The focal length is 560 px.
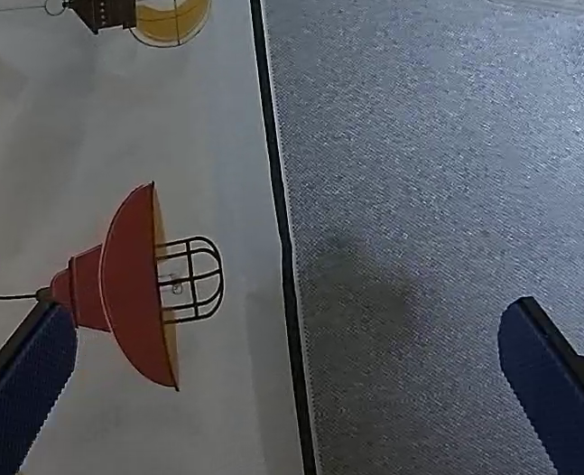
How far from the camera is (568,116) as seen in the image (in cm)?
20.6

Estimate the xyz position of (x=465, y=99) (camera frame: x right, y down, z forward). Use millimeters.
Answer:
(71, -54, 212)

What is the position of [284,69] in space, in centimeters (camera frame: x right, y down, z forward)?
(-0.3, -6.9, 22.2)

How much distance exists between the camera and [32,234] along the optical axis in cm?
20.9

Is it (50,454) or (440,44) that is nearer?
(50,454)

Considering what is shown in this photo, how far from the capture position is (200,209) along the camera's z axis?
0.21m

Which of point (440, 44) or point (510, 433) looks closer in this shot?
point (510, 433)

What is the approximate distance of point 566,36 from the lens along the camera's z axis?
21.4cm

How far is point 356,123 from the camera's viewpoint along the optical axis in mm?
214

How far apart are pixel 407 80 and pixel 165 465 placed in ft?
0.58

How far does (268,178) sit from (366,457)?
11.0 cm

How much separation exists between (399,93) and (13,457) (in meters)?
0.19

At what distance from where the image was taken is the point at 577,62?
8.29 inches

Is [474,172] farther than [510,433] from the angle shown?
Yes

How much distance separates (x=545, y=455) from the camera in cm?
17.9

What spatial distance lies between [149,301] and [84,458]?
6.8 cm

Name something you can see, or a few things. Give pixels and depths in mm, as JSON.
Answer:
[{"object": "grey mat", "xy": [468, 192], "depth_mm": 204}, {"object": "white cloth", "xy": [125, 101], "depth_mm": 224}]

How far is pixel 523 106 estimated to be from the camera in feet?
0.69
